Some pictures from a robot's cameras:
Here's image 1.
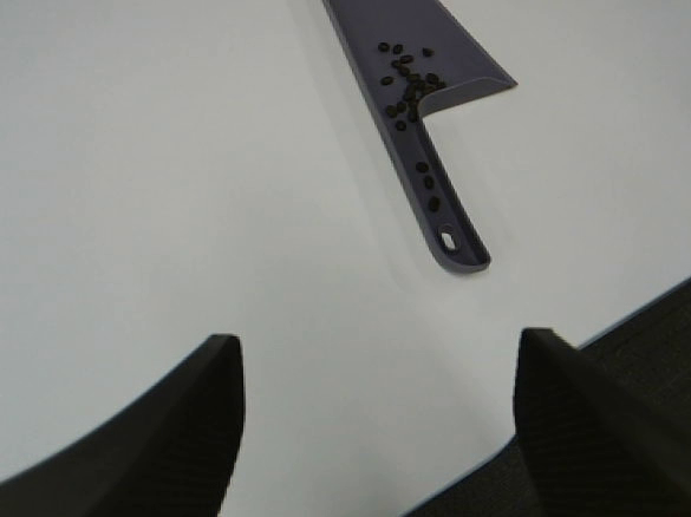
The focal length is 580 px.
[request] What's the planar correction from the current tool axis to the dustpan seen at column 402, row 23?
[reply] Right by 0.028 m, up by 0.053 m.
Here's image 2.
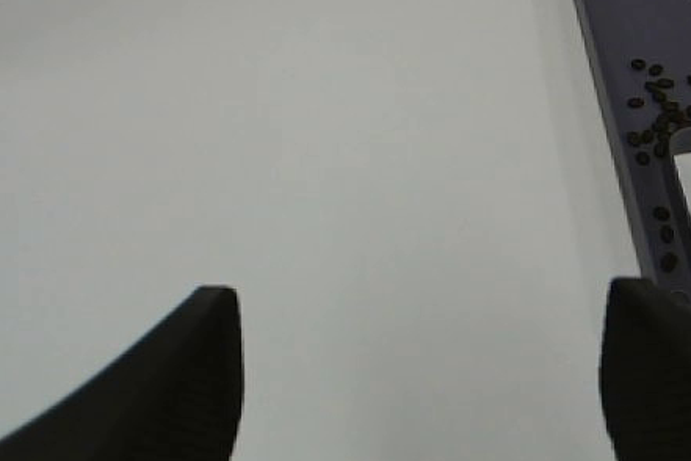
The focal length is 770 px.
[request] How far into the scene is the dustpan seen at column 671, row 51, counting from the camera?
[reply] Approx. 0.525 m.
